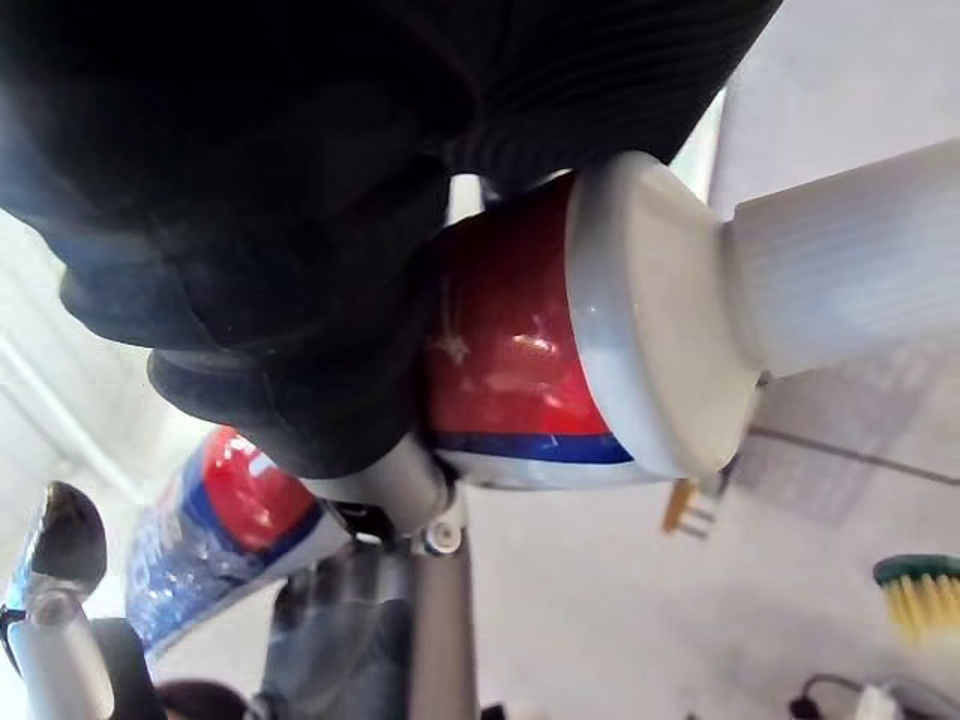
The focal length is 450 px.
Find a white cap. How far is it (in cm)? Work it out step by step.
Location: (845, 258)
Edge pixels: (834, 175), (880, 345)
Apparent span = √((880 − 834)² + (345 − 175)²) = 176 px
Real span ≈ 2.7 cm
Distance = focal length × real span ÷ apparent span = 450 × 2.7 ÷ 176 = 6.9 cm
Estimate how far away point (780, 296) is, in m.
0.069
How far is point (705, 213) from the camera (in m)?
0.073
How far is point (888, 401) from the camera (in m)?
0.423
